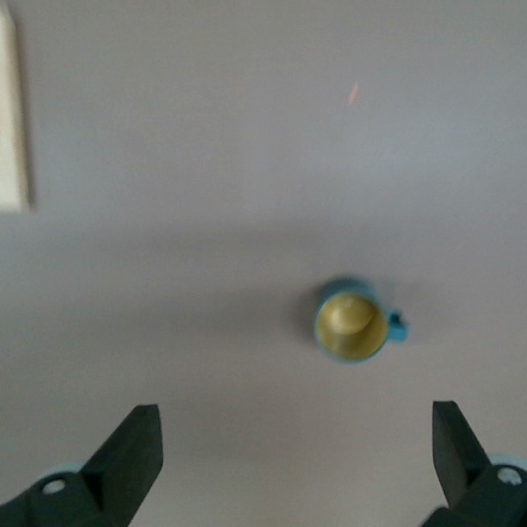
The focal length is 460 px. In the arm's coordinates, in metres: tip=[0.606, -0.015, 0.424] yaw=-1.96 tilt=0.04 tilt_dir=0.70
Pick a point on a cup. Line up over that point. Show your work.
Cup: pixel (352, 324)
Spot straight below the gripper: (329, 258)
Error right in the image ≈ 0.029 m
Error up in the image ≈ -0.084 m
Image right, in the arm's axes = (cos(yaw), sin(yaw)) = (cos(-1.96), sin(-1.96)) = (-0.379, -0.925)
Image up, in the arm's axes = (-sin(yaw), cos(yaw)) = (0.925, -0.379)
Move = error right × image right + error up × image up = 0.029 × (-0.379, -0.925) + (-0.084) × (0.925, -0.379) = (-0.089, 0.005) m
New position = tip + move = (0.606, -0.015) + (-0.089, 0.005) = (0.517, -0.010) m
Length of the move = √((-0.089)² + 0.005²) = 0.089 m
Lined up before the move (within 0.02 m)? 0.089 ≥ 0.02, so no
